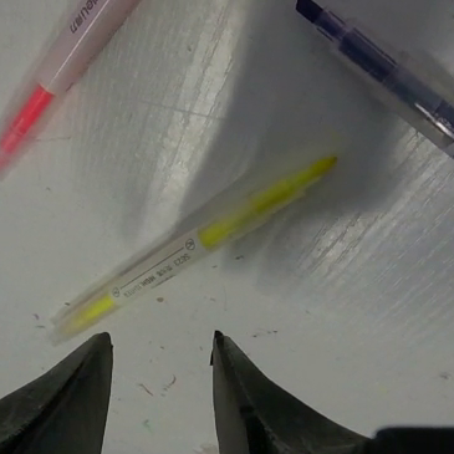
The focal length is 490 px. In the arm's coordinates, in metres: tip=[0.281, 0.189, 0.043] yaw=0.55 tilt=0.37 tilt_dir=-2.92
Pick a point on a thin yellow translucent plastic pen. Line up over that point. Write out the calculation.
Thin yellow translucent plastic pen: pixel (174, 253)
Spot straight below the gripper: (196, 279)
Error right in the picture ≈ -0.008 m
Error up in the picture ≈ 0.010 m
Picture right, in the arm's axes = (cos(yaw), sin(yaw)) = (cos(0.55), sin(0.55)) = (0.853, 0.523)
Picture up, in the arm's axes = (-sin(yaw), cos(yaw)) = (-0.523, 0.853)
Move = error right · picture right + error up · picture up = -0.008 · (0.853, 0.523) + 0.010 · (-0.523, 0.853) = (-0.012, 0.004) m
Target = tip + move = (0.281, 0.189) + (-0.012, 0.004) = (0.269, 0.193) m
Distance to move = √((-0.012)² + 0.004²) = 0.013 m
Lined up before the move (within 0.02 m)? 0.013 < 0.02, so yes
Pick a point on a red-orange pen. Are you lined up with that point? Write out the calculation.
Red-orange pen: pixel (102, 11)
Spot straight below the gripper: (196, 279)
Error right in the picture ≈ -0.024 m
Error up in the picture ≈ 0.084 m
Picture right, in the arm's axes = (cos(yaw), sin(yaw)) = (cos(0.55), sin(0.55)) = (0.853, 0.523)
Picture up, in the arm's axes = (-sin(yaw), cos(yaw)) = (-0.523, 0.853)
Move = error right · picture right + error up · picture up = -0.024 · (0.853, 0.523) + 0.084 · (-0.523, 0.853) = (-0.064, 0.059) m
Target = tip + move = (0.281, 0.189) + (-0.064, 0.059) = (0.217, 0.248) m
Distance to move = √((-0.064)² + 0.059²) = 0.087 m
Lined up (within 0.02 m)? 0.087 ≥ 0.02, so no
